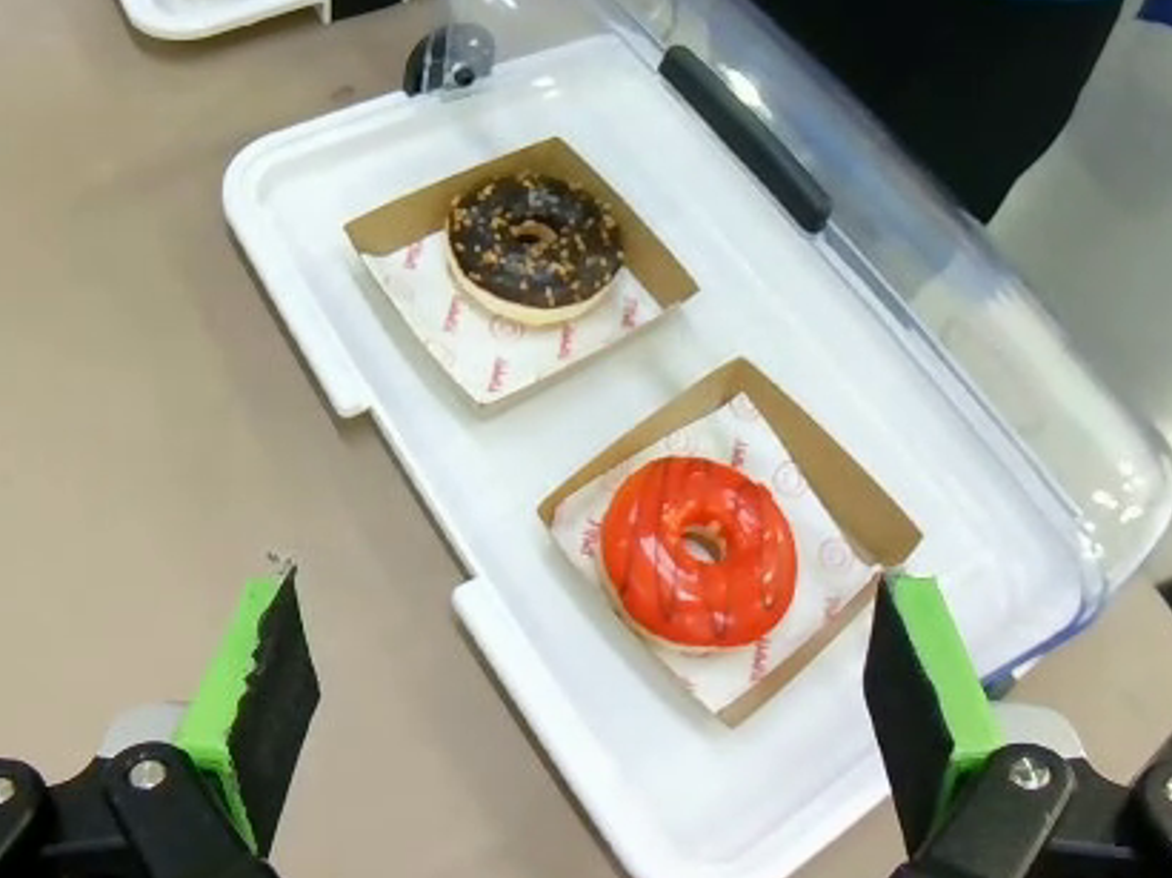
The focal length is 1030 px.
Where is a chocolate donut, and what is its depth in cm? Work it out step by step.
Location: (530, 241)
Edge pixels: (450, 247), (621, 247)
Apparent size = 621 − 450 = 171 px
Physical size ≈ 9.0 cm
Depth = focal length × physical size ÷ apparent size = 1030 × 9.0 ÷ 171 = 54.2 cm
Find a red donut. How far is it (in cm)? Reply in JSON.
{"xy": [696, 541], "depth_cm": 45.5}
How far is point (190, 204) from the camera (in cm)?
55.6
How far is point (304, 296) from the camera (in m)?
0.503
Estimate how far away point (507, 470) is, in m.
0.486
